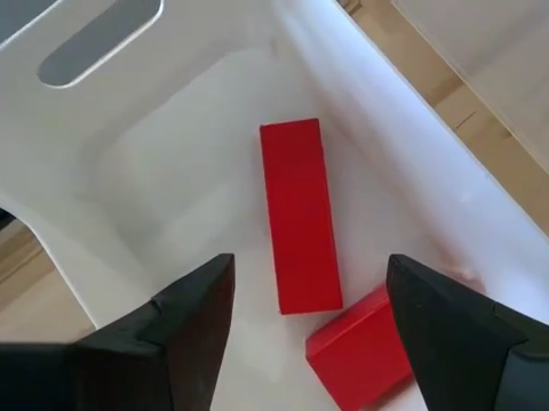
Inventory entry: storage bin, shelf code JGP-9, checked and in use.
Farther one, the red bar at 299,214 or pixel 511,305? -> the red bar at 299,214
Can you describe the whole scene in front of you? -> I am looking down into a white bin with a handle hole, which sits on a wooden surface. Two red rectangular blocks lie inside it, and one is partly hidden by my dark gripper fingers. Another pale, whitish surface is visible at the upper right.
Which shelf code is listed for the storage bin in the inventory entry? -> The listed shelf code is JGP-9.
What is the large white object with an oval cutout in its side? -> It is a white bin with a handle hole in its side.
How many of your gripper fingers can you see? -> Two gripper fingers.
